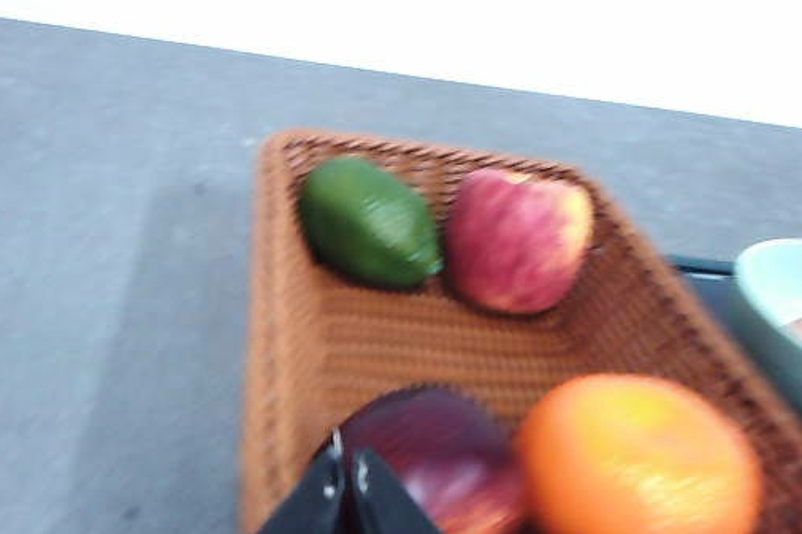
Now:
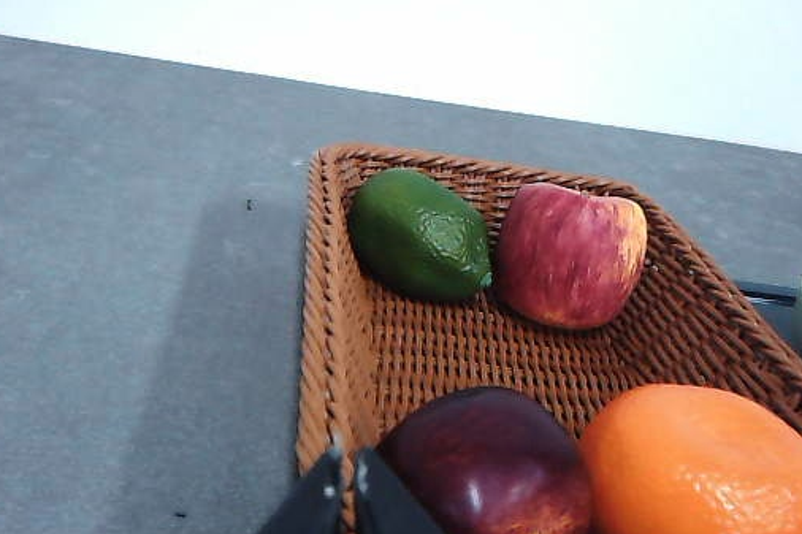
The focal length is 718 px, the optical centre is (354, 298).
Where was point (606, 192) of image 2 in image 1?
[552, 175]
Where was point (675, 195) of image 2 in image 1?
[626, 169]
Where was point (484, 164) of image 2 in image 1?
[432, 148]
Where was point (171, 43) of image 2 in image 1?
[118, 16]
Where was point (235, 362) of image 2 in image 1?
[186, 355]
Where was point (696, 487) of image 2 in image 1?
[626, 479]
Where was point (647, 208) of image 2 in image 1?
[591, 191]
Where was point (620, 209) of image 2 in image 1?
[561, 198]
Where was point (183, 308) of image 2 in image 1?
[132, 300]
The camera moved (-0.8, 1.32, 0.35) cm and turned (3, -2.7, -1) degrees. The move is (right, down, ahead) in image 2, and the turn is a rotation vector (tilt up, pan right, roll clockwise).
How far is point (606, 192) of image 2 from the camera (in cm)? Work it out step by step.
Same point in image 1: (552, 175)
Lens distortion: small
Corrected for the turn = (552, 175) rotated by (-3, 2.7, 1) degrees = (589, 216)
Shift in y = 216 - 192 = 24 px
Pixels from centre = 216 - 298 = -82 px
Depth = (focal length * move down - pixels from centre * move ahead) / shift = (718 * 1.32 - (-82) * 0.35) / 24 = (947.76 - (-28.7)) / 24 = 976.46 / 24 = 40.7 cm
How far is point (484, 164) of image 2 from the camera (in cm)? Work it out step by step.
Same point in image 1: (432, 148)
Lens distortion: small
Corrected for the turn = (432, 148) rotated by (-3, 2.7, 1) degrees = (468, 188)
Shift in y = 188 - 164 = 24 px
Pixels from centre = 188 - 298 = -110 px
Depth = (focal length * move down - pixels from centre * move ahead) / shift = (718 * 1.32 - (-110) * 0.35) / 24 = (947.76 - (-38.5)) / 24 = 986.26 / 24 = 41.1 cm
